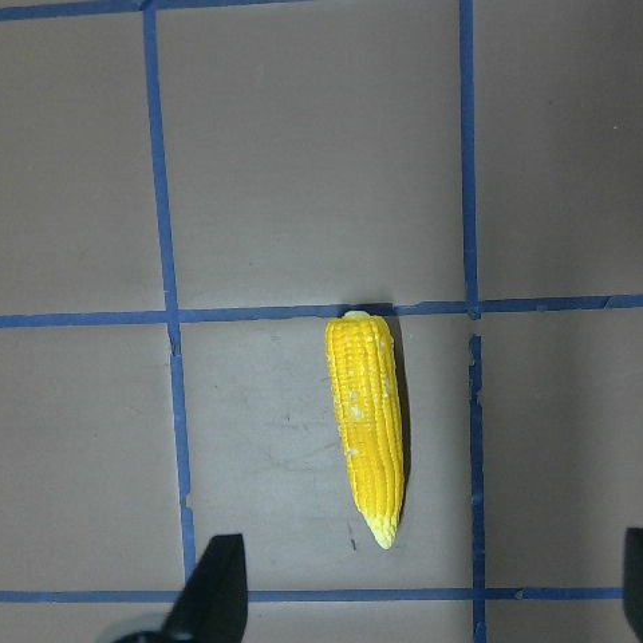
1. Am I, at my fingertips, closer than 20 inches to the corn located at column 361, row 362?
Yes.
